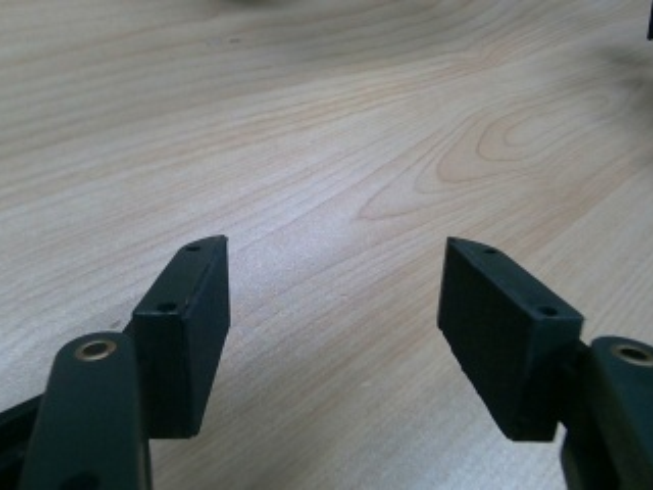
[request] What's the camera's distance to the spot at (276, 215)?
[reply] Maybe 15.3 centimetres.
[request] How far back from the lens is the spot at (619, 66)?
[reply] It's roughly 30.5 centimetres from the lens.
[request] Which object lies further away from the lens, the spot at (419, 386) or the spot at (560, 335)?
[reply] The spot at (419, 386) is the farther one.
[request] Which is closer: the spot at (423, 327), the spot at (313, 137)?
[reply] The spot at (423, 327) is in front.
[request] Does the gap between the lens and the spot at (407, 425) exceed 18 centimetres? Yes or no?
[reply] no
